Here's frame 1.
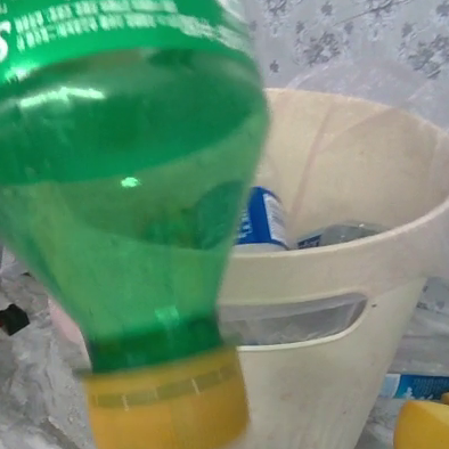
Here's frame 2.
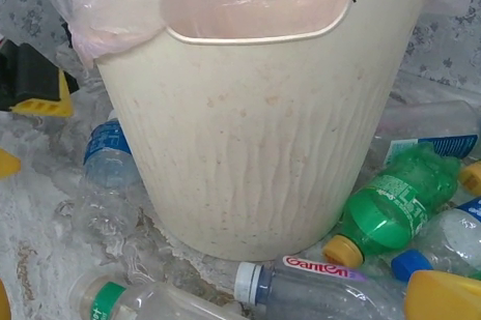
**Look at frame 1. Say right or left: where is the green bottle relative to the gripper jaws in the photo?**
left

